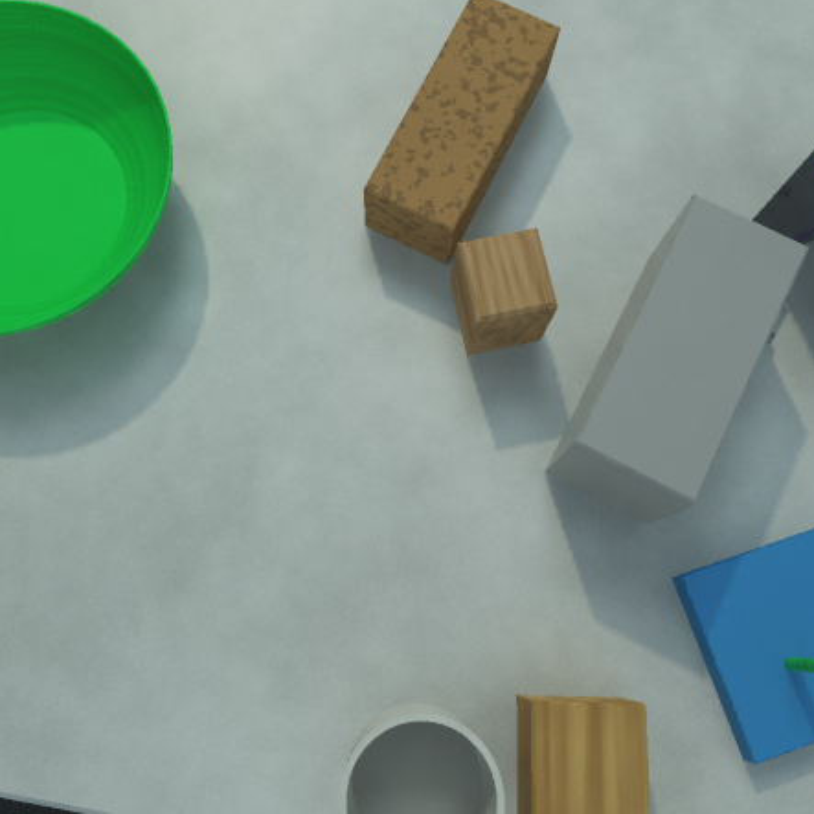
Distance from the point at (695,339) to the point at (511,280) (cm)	6.0
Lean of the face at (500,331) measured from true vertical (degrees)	0
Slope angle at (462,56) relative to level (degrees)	0
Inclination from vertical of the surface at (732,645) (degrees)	90
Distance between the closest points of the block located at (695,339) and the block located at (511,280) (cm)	2.2
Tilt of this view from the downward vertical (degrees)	13
